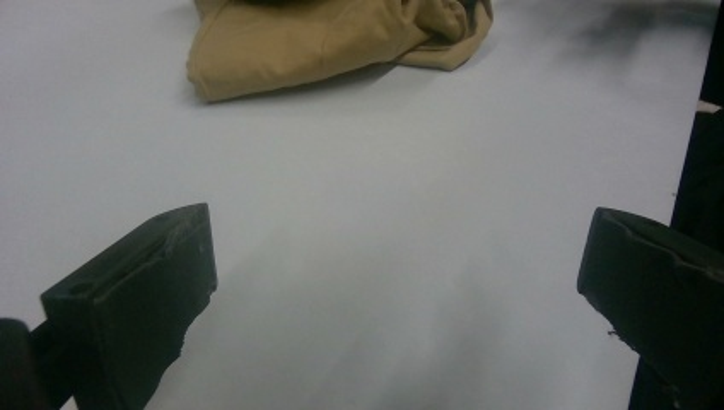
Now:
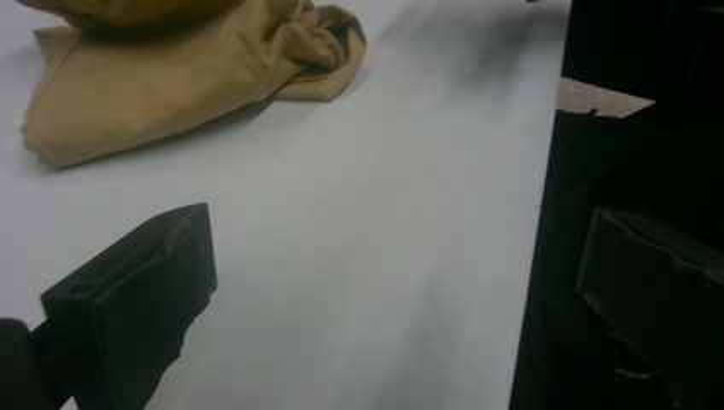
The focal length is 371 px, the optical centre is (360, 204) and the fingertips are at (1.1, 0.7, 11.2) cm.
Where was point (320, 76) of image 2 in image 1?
[442, 46]
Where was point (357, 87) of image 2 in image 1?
[479, 61]
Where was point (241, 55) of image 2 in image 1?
[381, 12]
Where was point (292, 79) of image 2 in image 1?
[417, 46]
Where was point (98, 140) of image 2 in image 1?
[245, 79]
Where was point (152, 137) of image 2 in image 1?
[289, 83]
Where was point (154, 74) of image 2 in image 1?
[296, 26]
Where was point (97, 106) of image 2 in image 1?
[248, 49]
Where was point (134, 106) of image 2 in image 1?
[278, 52]
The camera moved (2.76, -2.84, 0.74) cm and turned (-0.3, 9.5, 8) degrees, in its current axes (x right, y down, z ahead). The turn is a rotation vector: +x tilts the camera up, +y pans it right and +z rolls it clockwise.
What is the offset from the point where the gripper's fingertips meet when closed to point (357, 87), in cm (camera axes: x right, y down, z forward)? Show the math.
Same point in image 1: (479, 61)
Lens distortion: small
Corrected for the turn = (479, 61) rotated by (0.3, -9.5, -8) degrees = (394, 53)
Disparity in x = 394 - 357 = 37 px
Pixels from centre = 394 - 360 = 34 px
Depth = (focal length * move right - pixels from centre * move ahead) / disparity = (371 * 2.76 - 34 * 0.74) / 37 = (1023.96 - 25.16) / 37 = 998.8 / 37 = 27.0 cm
Right of the camera = (x - centre x) * depth / focal length = (357 - 360) * 27.0 / 371 = -0.2 cm
Down from the camera = (y - centre y) * depth / focal length = (87 - 204) * 27.0 / 371 = -8.5 cm
From the fingertips = (right, down, depth) - fingertips = (-0.2, -8.5, 27.0) - (1.1, 0.7, 11.2) = (-1.3, -9.2, 15.8) cm
Between the fingers? no
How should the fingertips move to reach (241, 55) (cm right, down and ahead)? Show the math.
Same point in image 1: (381, 12)
Lens distortion: small
Corrected for the turn = (381, 12) rotated by (0.3, -9.5, -8) degrees = (292, 11)
Disparity in x = 292 - 241 = 51 px
Pixels from centre = 292 - 360 = -68 px
Depth = (focal length * move right - pixels from centre * move ahead) / disparity = (371 * 2.76 - (-68) * 0.74) / 51 = (1023.96 - (-50.32)) / 51 = 1074.28 / 51 = 21.1 cm
Right of the camera = (x - centre x) * depth / focal length = (241 - 360) * 21.1 / 371 = -6.8 cm
Down from the camera = (y - centre y) * depth / focal length = (55 - 204) * 21.1 / 371 = -8.5 cm
From the fingertips = (right, down, depth) - fingertips = (-6.8, -8.5, 21.1) - (1.1, 0.7, 11.2) = (-7.9, -9.2, 9.9) cm
Between the fingers? no
